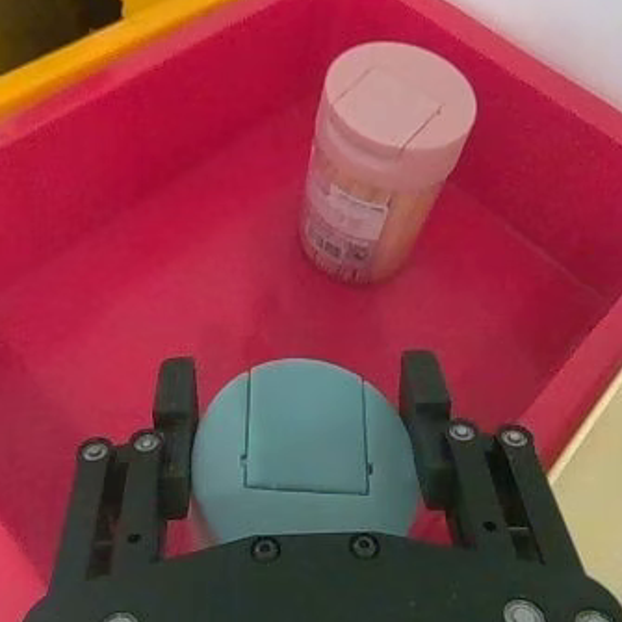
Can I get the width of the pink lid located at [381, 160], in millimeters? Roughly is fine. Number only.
46
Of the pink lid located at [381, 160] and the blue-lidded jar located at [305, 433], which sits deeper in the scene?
pink lid
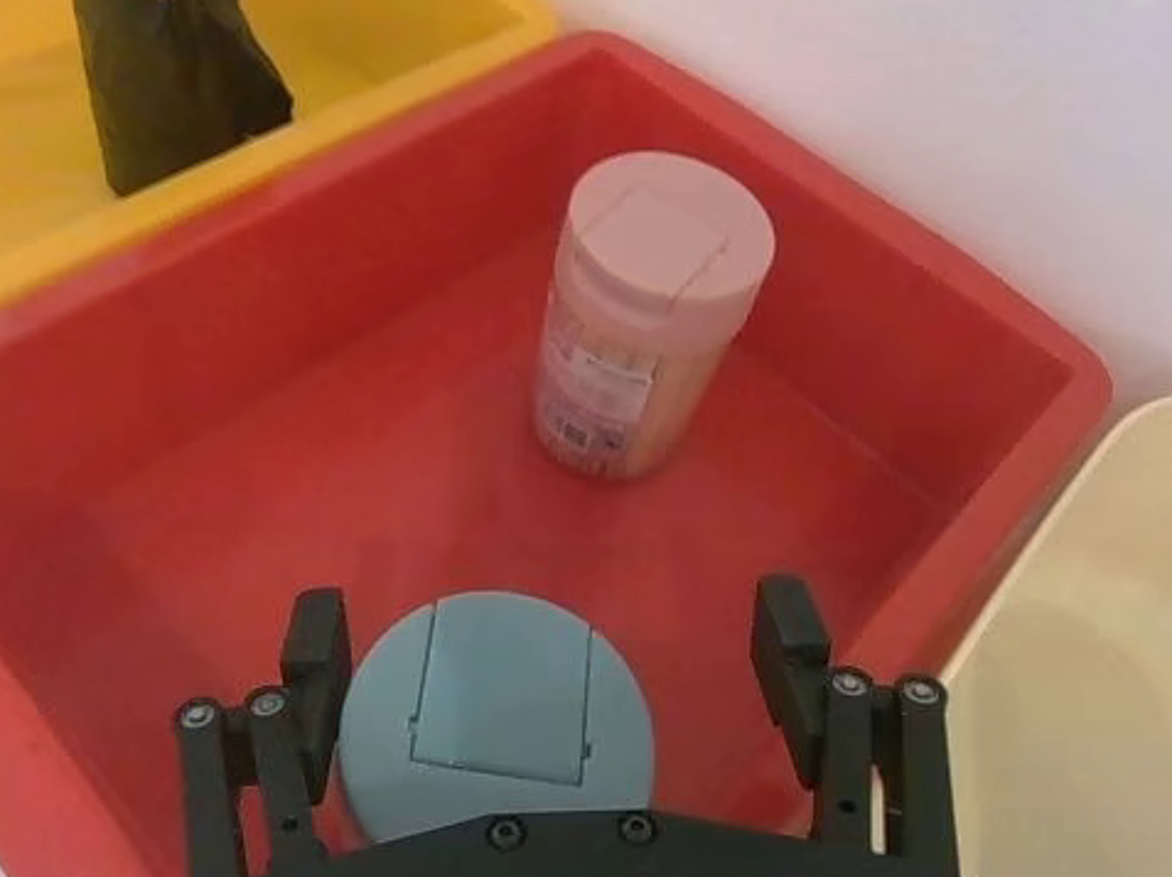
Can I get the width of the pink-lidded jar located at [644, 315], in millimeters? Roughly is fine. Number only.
46
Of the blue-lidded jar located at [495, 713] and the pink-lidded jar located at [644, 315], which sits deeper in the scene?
pink-lidded jar
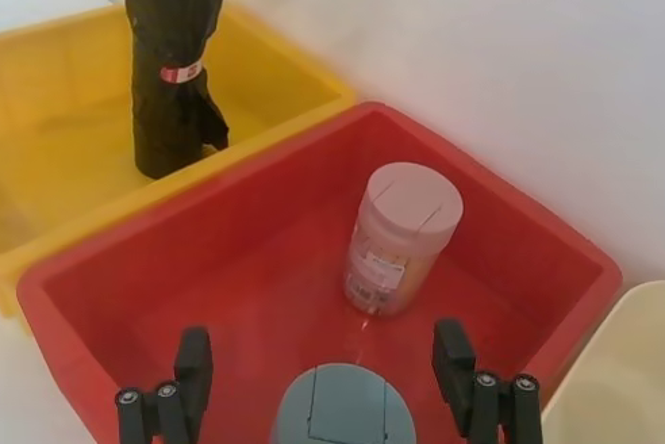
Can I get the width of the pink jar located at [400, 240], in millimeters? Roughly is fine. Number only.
45
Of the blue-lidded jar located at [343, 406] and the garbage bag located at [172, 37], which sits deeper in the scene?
garbage bag
